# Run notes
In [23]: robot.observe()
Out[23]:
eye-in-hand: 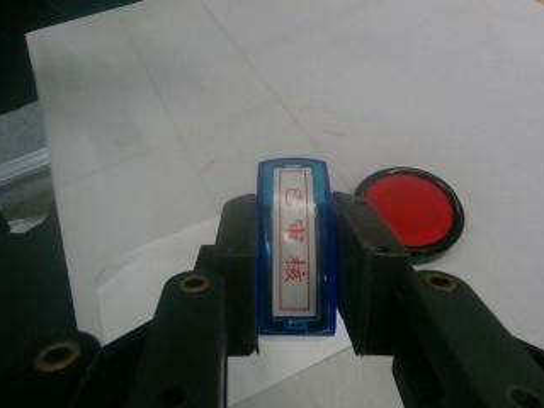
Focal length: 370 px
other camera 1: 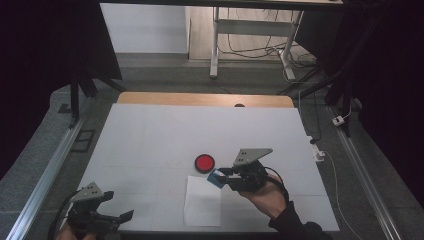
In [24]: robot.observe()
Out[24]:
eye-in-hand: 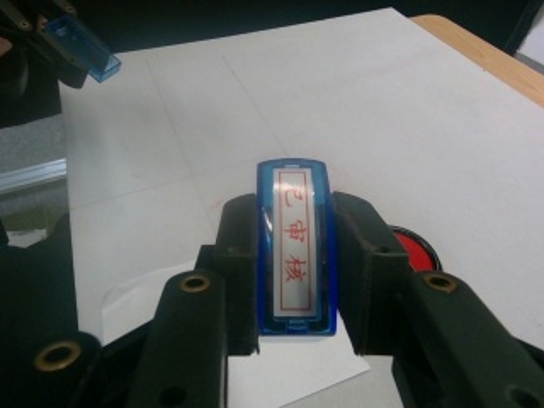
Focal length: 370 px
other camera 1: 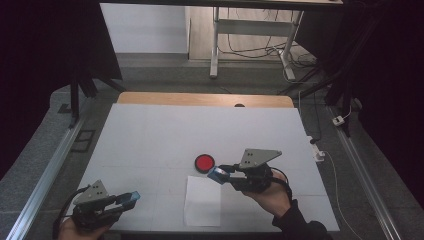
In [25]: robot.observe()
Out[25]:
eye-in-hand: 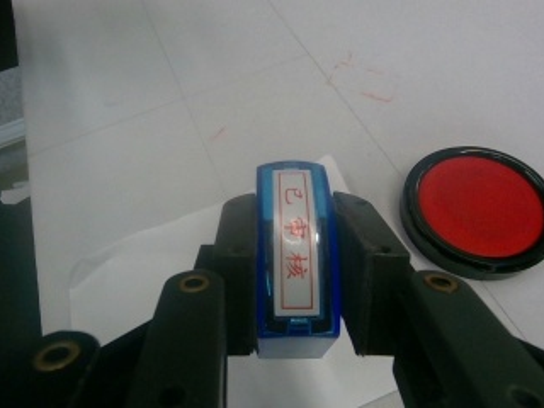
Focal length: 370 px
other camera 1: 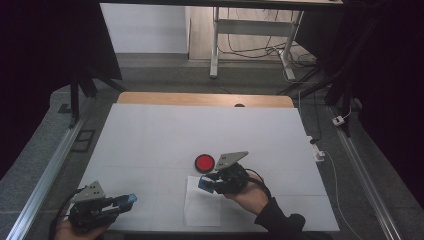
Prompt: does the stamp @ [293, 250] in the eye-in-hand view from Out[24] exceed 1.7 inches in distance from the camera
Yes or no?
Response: yes

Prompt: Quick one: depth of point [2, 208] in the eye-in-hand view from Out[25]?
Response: 11.0 inches

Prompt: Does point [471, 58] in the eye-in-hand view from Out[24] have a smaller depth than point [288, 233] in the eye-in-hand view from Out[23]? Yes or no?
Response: no

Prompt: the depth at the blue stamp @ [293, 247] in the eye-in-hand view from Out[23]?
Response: 3.4 inches

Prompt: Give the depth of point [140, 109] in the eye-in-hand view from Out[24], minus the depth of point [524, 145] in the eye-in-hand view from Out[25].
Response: 7.4 inches

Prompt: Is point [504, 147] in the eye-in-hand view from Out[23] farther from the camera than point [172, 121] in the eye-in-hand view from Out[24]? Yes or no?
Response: no

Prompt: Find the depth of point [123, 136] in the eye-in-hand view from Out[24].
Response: 14.5 inches

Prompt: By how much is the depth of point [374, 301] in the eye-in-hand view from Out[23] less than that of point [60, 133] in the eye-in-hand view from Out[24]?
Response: 51.0 inches

